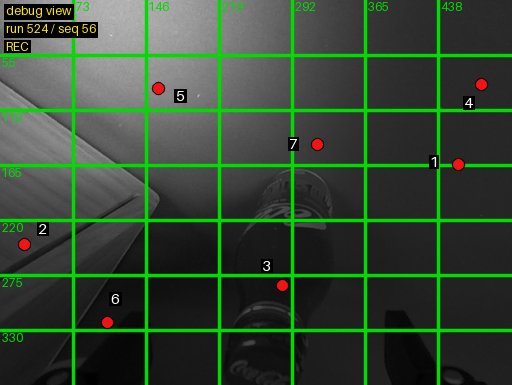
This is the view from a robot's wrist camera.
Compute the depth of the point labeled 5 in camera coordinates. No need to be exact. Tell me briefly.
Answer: I'd say 0.30 metres.
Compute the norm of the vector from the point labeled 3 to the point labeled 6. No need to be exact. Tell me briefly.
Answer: It's about 0.25 metres.
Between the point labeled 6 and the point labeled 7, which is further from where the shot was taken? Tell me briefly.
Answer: My answer is the point labeled 6.
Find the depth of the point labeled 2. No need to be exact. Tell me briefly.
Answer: 0.20 metres, roughly.
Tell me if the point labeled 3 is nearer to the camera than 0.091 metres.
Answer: no
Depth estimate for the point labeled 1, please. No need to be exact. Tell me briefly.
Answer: Around 0.28 metres.
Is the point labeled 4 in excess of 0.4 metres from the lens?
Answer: no
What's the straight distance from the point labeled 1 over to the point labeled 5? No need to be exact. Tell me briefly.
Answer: Best guess: 0.23 metres.
